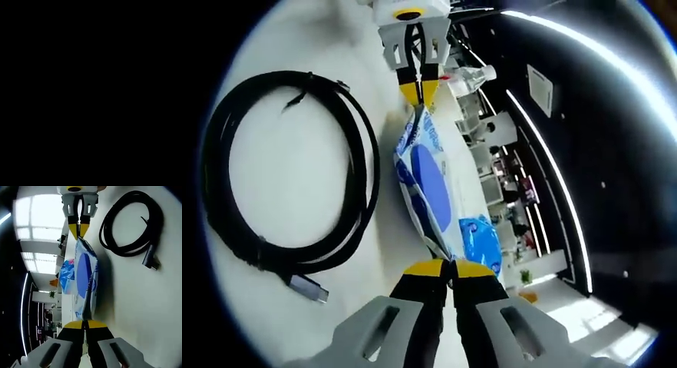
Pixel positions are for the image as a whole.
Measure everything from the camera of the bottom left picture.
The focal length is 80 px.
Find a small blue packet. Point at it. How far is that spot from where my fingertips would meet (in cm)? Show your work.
Where the fingertips would meet: pixel (85, 312), depth: about 12.4 cm
Small blue packet: pixel (66, 276), depth: about 29.7 cm
Ahead = object depth - fingertip depth = 29.7 - 12.4 = 17.3 cm
Right of the fingertips: about -7.5 cm
Down from the fingertips: about -7.1 cm
Total distance = sqrt(ahead^2 + right^2 + down^2) = sqrt(17.3^2 + (-7.5)^2 + (-7.1)^2) = 20.1 cm
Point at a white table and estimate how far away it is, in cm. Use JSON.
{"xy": [145, 311], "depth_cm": 6.9}
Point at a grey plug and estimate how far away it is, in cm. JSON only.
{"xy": [149, 260], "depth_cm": 6.0}
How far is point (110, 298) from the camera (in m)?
0.132
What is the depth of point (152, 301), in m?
0.063
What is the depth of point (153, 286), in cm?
6.4
